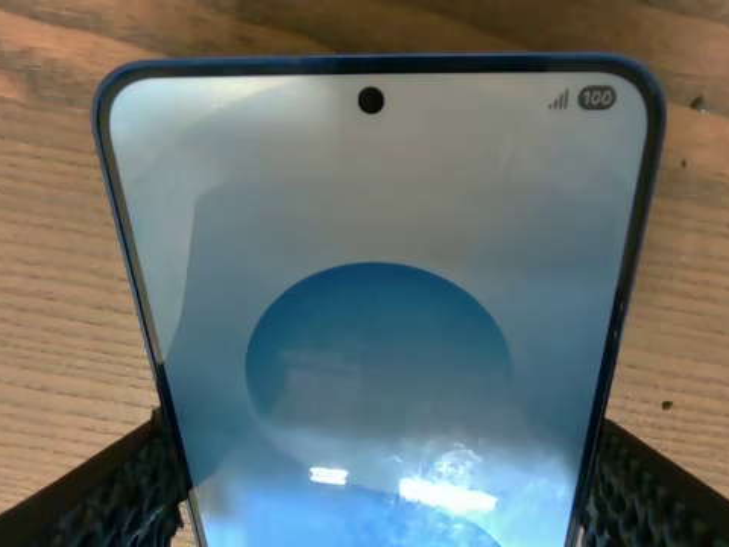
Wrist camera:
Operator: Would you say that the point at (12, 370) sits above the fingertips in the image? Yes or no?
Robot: yes
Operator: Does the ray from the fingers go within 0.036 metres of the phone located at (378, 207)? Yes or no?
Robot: no
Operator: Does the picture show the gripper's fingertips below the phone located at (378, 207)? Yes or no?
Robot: yes
